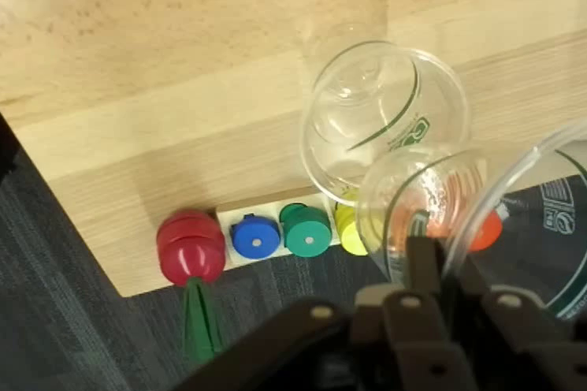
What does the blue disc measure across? 37 millimetres
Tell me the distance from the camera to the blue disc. 441 millimetres
